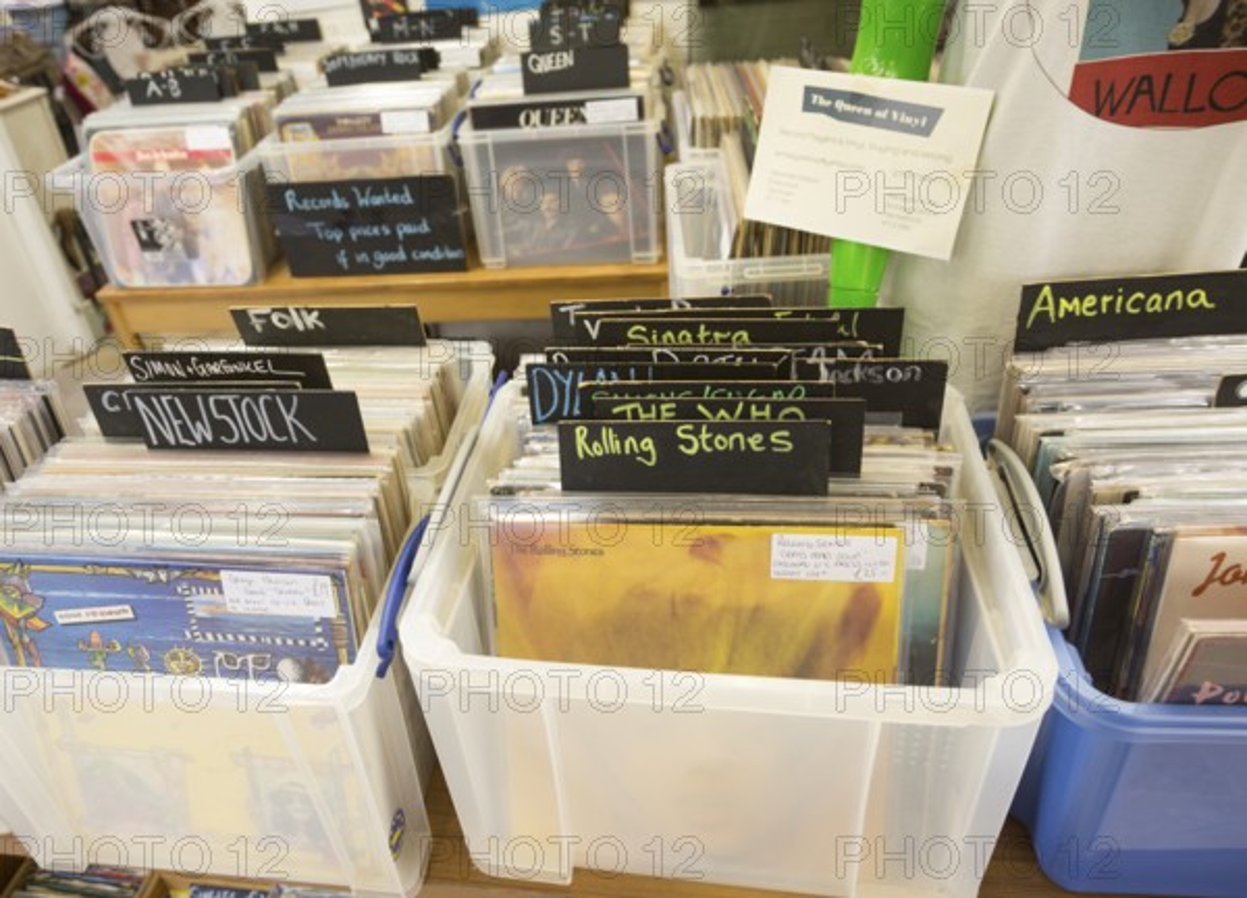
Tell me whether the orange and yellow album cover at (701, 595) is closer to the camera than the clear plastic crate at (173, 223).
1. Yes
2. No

1.

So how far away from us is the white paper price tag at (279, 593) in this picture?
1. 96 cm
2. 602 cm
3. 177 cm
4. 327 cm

1.

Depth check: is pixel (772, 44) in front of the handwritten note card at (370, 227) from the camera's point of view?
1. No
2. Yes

1.

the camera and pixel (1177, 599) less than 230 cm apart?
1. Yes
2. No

1.

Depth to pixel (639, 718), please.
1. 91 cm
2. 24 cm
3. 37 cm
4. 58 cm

1.

